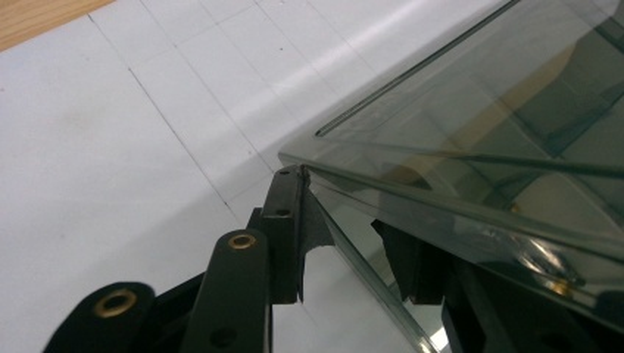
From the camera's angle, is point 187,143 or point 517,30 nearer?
point 187,143

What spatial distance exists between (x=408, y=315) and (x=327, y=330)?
4.0 centimetres

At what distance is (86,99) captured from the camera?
0.595 feet

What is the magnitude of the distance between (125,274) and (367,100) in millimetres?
161

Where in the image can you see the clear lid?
(515,147)

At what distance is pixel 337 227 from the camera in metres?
0.169

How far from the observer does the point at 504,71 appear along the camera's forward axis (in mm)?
203

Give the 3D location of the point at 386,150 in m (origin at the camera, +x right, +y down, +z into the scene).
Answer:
(0.041, -0.015, 0.180)

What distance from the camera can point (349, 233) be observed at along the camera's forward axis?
16.8 cm

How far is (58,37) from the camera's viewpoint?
0.193 m

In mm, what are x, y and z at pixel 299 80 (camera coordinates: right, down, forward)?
(-8, -60, 197)

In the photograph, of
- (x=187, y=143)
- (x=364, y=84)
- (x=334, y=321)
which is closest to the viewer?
(x=334, y=321)

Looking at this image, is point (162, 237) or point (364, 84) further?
point (364, 84)

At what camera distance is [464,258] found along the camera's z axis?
0.219 feet

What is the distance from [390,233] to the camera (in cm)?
8.8

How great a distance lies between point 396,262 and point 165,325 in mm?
57

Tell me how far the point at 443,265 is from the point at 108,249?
15.6 cm

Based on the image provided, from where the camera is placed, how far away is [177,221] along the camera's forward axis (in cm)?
16.4
